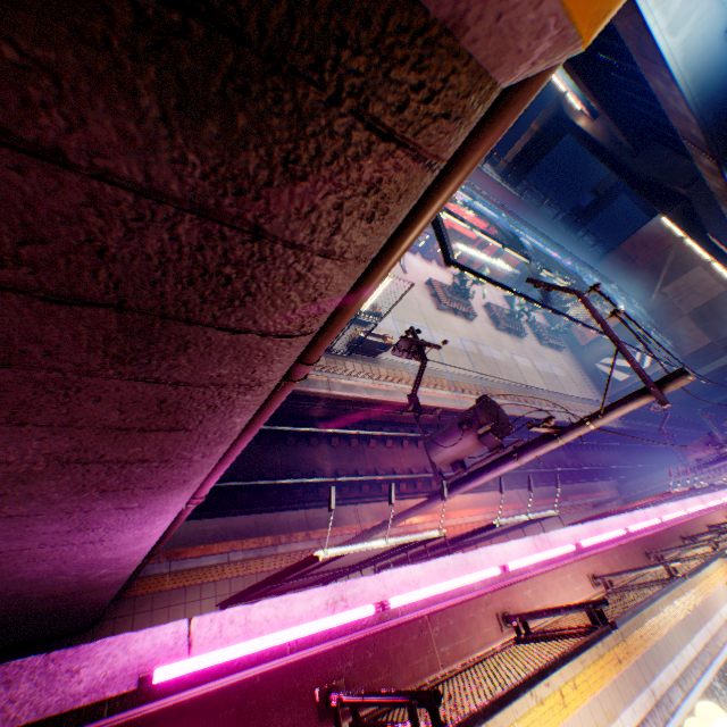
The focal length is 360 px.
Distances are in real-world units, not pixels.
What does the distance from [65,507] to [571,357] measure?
4156 centimetres

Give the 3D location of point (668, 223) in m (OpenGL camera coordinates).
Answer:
(22.03, 10.13, -26.25)

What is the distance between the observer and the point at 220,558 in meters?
9.40

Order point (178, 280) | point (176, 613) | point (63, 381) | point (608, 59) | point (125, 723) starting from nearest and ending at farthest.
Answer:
point (178, 280) → point (63, 381) → point (125, 723) → point (176, 613) → point (608, 59)

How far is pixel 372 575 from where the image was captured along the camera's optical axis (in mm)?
4680

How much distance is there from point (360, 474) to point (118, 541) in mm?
12344

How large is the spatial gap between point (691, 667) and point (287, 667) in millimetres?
10384

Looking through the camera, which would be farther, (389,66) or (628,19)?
(628,19)

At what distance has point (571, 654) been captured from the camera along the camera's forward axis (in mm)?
3092

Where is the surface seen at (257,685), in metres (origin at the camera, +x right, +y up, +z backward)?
(-0.82, -2.48, -2.80)

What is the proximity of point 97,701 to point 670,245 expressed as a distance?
43898 mm

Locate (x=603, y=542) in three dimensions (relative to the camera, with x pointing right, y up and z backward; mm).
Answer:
(5685, -4234, -8602)

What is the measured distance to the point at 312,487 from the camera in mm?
13445

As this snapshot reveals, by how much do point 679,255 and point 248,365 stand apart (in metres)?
42.5

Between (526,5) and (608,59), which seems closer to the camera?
(526,5)

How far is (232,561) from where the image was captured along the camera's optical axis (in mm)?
9492

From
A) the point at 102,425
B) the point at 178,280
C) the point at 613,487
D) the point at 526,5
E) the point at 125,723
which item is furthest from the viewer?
the point at 613,487

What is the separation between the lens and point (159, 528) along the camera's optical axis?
3215 millimetres

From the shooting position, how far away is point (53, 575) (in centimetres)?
344

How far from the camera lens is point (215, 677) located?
3.42m

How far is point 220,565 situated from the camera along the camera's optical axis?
366 inches

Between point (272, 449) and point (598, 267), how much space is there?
38437mm

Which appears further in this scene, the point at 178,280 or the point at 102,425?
the point at 102,425
